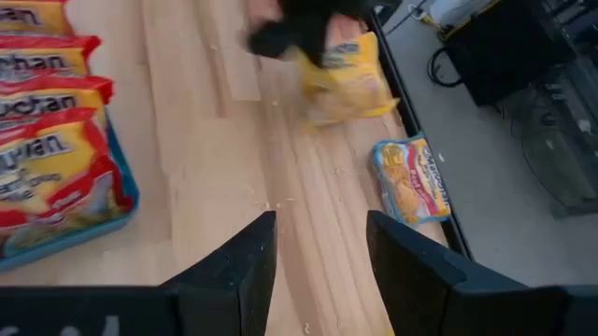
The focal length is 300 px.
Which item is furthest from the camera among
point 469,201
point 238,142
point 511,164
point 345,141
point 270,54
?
point 511,164

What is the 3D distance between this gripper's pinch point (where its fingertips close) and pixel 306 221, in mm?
271

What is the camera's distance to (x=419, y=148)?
1.520 feet

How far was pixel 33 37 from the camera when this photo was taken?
0.206 metres

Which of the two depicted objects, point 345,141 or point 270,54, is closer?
point 270,54

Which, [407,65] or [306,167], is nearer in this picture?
[306,167]

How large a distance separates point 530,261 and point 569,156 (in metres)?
0.964

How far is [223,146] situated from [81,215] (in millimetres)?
166

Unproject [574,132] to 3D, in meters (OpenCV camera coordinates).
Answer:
(2.059, -0.275, 2.227)

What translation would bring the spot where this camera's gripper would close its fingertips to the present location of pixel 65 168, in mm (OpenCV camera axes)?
(-168, -19, 96)

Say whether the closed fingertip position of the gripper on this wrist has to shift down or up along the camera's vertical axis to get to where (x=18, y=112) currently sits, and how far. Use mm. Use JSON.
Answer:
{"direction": "up", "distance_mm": 56}

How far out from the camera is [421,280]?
0.071 metres

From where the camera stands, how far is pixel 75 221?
0.232 metres

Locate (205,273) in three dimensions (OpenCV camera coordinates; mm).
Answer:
(-19, 21, 62)

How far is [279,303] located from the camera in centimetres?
32.6

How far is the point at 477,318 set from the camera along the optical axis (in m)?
0.053

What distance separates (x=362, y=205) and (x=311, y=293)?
0.140 m

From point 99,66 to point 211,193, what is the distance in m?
0.187

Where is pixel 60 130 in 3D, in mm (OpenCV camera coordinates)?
(-154, -25, 196)

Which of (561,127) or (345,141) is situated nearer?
(345,141)

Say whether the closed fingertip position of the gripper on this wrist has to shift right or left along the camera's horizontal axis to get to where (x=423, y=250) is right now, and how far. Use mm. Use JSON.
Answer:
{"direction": "right", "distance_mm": 21}

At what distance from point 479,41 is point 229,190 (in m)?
2.345

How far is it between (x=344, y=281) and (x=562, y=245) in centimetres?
253.7

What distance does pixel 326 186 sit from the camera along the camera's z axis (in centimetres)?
40.8

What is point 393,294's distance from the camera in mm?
85

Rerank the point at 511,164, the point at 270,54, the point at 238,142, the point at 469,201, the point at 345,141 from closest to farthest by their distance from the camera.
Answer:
the point at 270,54
the point at 238,142
the point at 345,141
the point at 469,201
the point at 511,164

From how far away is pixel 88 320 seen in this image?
0.116 feet
